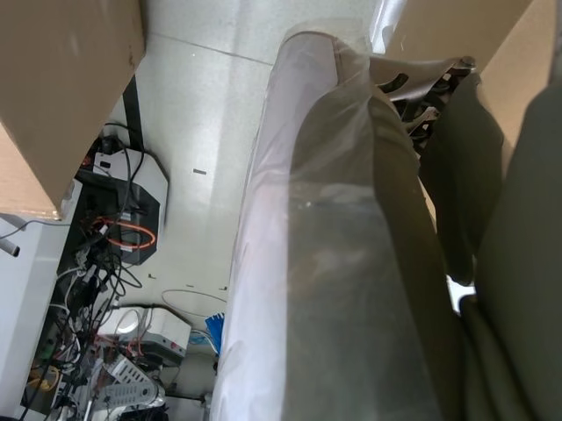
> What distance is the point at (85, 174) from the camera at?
883 mm
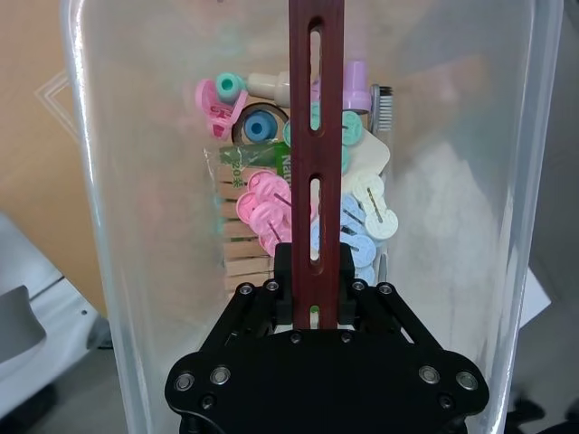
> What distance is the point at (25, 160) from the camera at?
458 mm
